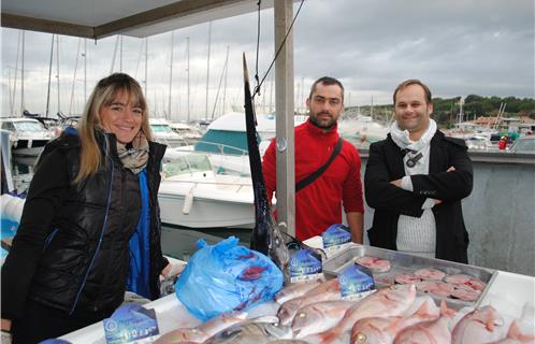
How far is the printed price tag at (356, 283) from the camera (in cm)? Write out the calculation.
Endpoints: (338, 281), (375, 281)
Physical size ≈ 14.2 cm
Apparent size = 375 - 338 = 37 px
Focal length ≈ 390 px
Distance from the camera = focal length · physical size / apparent size = 390 · 14.2 / 37 = 149.7 cm
